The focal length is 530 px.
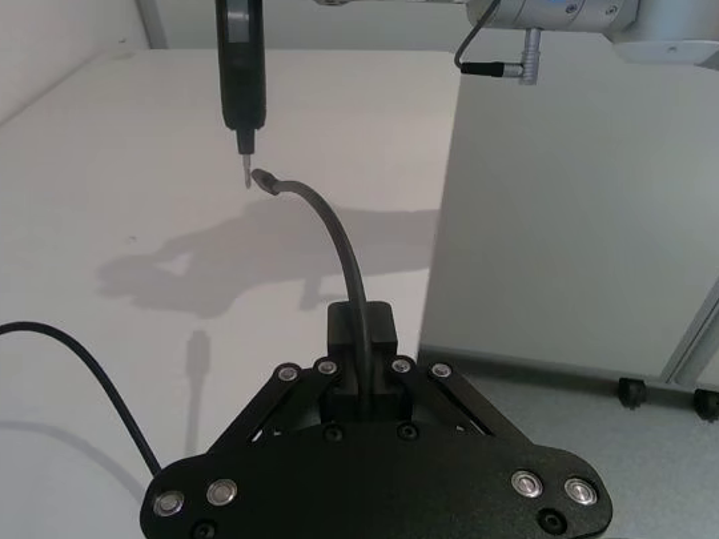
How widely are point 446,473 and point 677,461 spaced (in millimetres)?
1175

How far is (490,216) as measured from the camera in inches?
35.48

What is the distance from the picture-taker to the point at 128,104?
585mm

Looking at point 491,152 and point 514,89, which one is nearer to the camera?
point 514,89

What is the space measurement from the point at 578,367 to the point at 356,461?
45.02 inches

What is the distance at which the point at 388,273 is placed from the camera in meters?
0.366

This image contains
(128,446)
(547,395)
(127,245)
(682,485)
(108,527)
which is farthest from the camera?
(547,395)

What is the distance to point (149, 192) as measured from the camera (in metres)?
0.458

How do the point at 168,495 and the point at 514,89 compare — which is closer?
the point at 168,495

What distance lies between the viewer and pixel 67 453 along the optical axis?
0.925ft

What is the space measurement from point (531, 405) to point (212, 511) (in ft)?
3.793

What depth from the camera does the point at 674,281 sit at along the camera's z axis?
3.003 ft

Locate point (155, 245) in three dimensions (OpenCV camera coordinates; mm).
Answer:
(-160, -19, 404)

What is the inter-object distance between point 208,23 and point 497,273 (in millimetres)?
649

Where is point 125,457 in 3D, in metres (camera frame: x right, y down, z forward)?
(-0.126, 0.101, 0.279)

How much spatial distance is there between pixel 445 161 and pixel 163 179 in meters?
0.254

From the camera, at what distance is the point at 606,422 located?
1.112 m

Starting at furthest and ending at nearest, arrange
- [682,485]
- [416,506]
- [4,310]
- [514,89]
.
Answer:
[682,485] > [514,89] > [4,310] > [416,506]

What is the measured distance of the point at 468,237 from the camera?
0.946 m

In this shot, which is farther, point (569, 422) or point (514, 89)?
point (569, 422)

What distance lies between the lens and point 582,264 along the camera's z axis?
931 mm

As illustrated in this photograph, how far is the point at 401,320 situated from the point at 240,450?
0.232 m

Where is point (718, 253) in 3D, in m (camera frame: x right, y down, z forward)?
(0.577, -0.026, 0.855)
